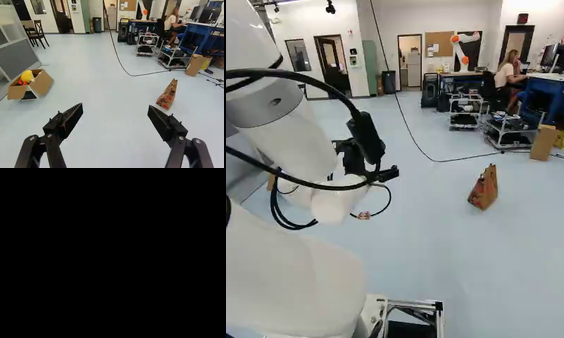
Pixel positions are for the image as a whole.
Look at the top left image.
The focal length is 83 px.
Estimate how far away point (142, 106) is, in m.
1.26
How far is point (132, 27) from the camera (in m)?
3.96
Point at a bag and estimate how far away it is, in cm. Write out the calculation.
Location: (167, 95)
Endpoints: (161, 106), (177, 80)
Size in the image = √((177 - 161)² + (106 - 80)²) = 31 px
Physical size ≈ 43.9 cm
Depth = focal length × physical size / size in the image = 83 × 43.9 / 31 = 117.5 cm
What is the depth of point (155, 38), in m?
2.51
